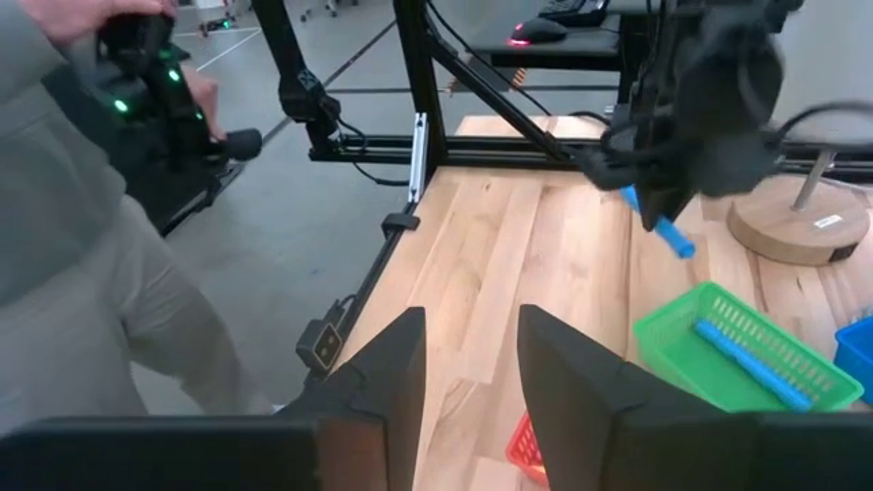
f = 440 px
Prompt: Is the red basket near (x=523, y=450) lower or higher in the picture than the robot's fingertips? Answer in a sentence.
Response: In the picture, the red basket near (x=523, y=450) appears lower than the robot's fingertips.

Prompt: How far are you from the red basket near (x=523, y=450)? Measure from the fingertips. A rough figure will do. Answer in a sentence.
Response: Measured from the fingertips, the red basket near (x=523, y=450) is 0.34 m away.

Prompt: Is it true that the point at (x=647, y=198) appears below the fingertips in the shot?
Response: No.

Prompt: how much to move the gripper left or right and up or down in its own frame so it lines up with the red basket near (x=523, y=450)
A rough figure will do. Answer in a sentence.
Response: It's 0.07 m right and 0.26 m down in the gripper's frame.

